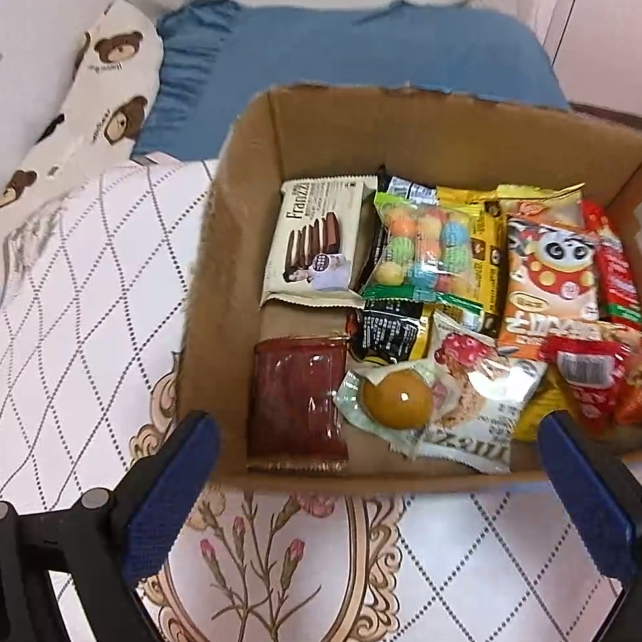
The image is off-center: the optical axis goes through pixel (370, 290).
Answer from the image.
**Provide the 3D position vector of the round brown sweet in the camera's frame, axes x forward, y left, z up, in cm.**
(23.4, -1.4, -6.3)

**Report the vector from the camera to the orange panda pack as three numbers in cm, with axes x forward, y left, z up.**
(25.3, -11.6, 0.1)

